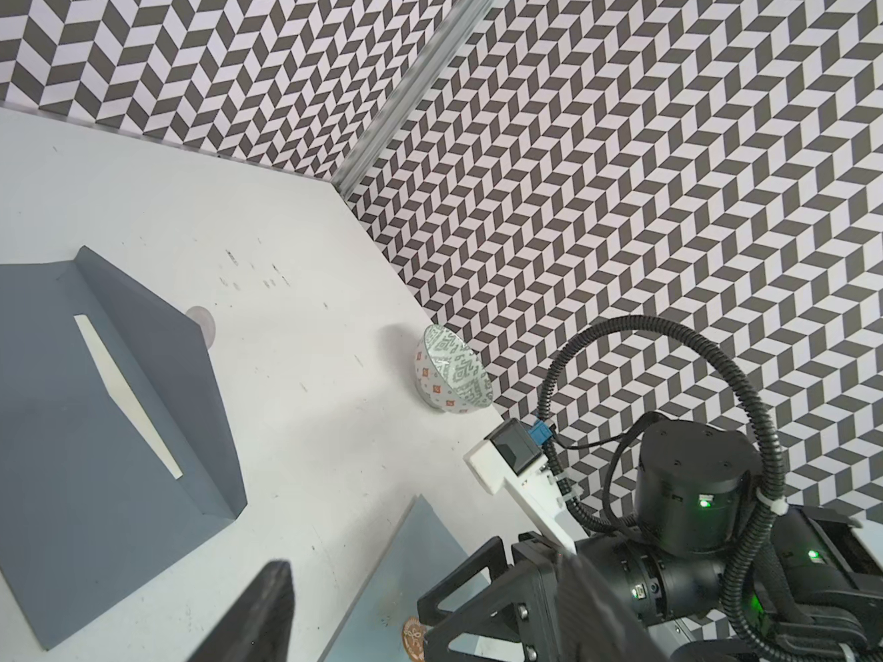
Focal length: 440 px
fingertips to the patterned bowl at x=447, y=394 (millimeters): 424
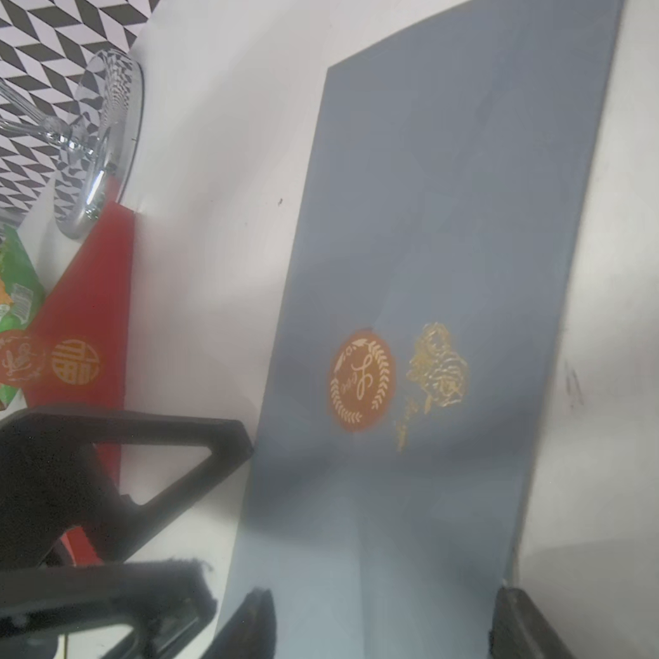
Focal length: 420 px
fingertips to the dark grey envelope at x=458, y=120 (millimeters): 122
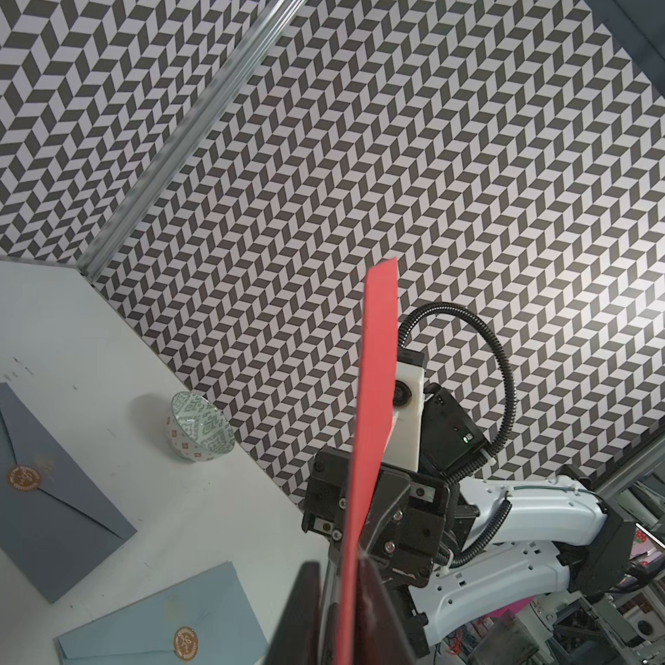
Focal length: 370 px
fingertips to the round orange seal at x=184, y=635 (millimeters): 399
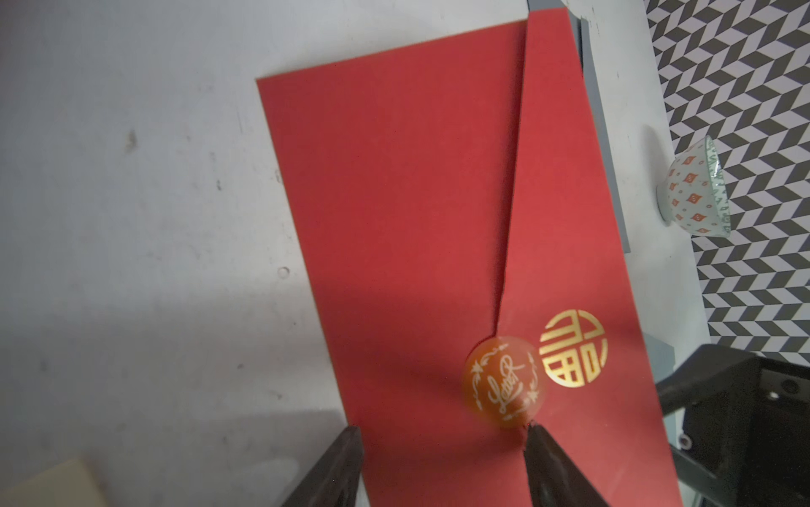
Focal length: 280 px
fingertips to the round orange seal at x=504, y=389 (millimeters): 29
